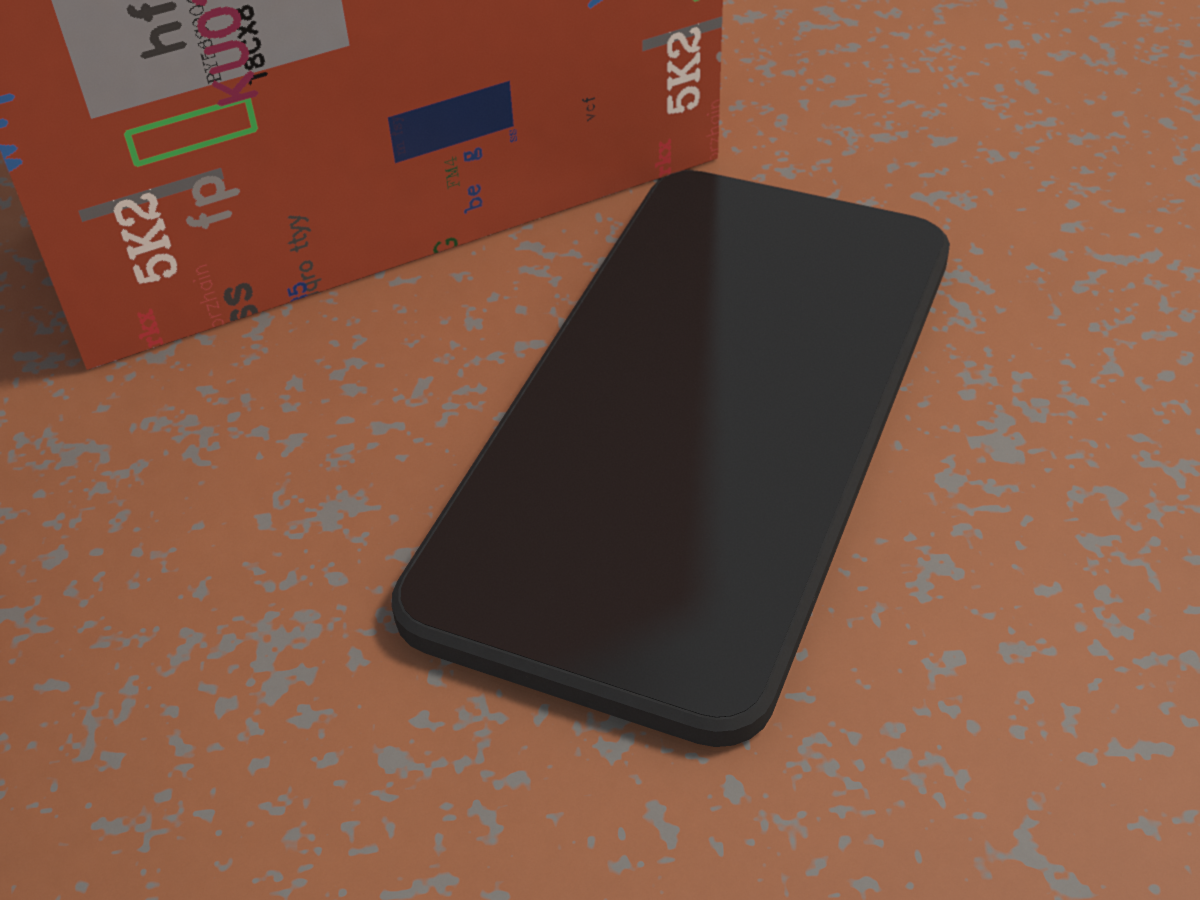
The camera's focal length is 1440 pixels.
**What is the distance between the camera and the phone at (682, 459)? Answer in a sentence.**
I'd estimate 30.1 cm.

**What's the depth of point (1111, 61) in this frame? Answer in a sentence.**
It's about 41.6 cm away.

**What's the depth to point (20, 243)? Answer in a sentence.**
It's about 37.3 cm away.

**Guess how far point (28, 241) is from the lens. Answer in a sentence.**
Its depth is about 37.4 cm.

